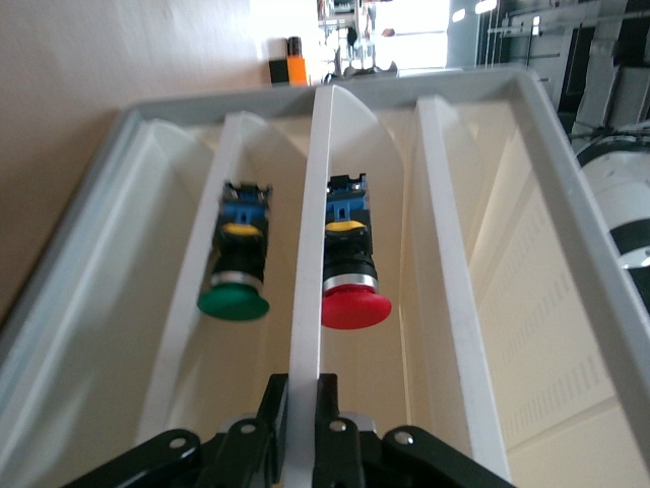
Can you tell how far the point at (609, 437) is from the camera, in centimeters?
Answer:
The camera is 17.0 centimeters from the point at (609, 437).
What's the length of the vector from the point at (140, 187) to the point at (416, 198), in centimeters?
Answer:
About 18.6 centimeters, straight-line.
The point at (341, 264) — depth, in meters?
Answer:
Roughly 0.183 meters from the viewpoint.
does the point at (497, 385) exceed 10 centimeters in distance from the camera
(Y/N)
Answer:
Y
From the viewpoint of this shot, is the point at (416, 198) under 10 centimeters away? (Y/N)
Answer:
N
